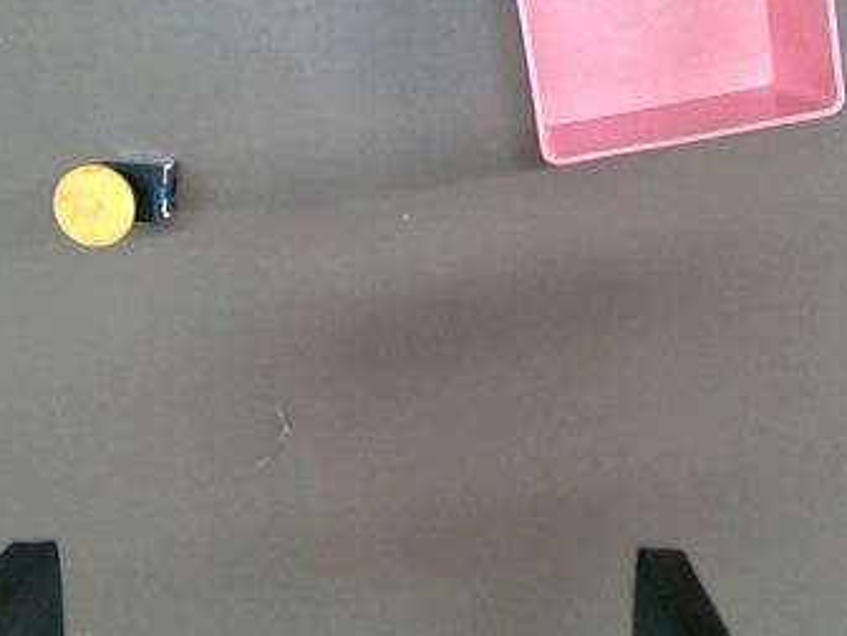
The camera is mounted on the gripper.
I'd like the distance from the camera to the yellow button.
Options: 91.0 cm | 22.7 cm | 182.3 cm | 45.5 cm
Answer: 45.5 cm
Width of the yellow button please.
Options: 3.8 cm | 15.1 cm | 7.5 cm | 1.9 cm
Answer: 3.8 cm
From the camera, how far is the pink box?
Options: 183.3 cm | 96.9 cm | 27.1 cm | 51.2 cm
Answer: 51.2 cm
